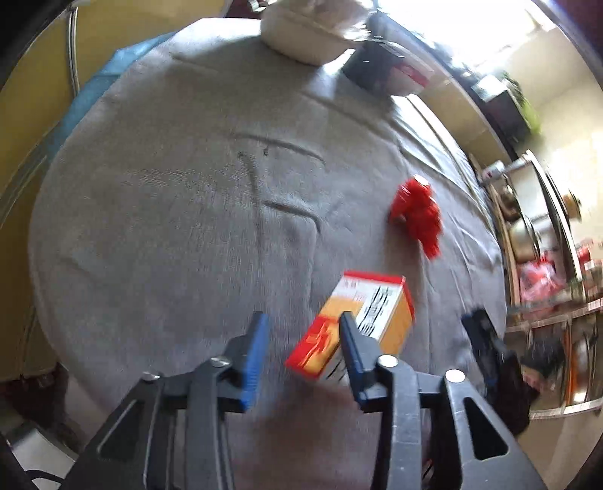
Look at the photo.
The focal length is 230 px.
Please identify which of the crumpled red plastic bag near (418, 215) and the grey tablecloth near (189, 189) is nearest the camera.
the grey tablecloth
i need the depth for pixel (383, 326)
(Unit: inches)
4.5 inches
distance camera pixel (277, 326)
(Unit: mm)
154 millimetres
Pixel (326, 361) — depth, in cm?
11.1 centimetres
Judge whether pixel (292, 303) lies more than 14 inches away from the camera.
no
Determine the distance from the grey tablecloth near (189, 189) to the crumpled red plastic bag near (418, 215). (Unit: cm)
22.0 centimetres
